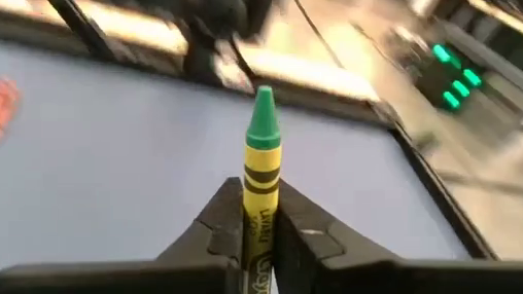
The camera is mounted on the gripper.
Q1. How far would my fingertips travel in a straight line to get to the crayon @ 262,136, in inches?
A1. The fingertips are 1.3 inches from the crayon @ 262,136.

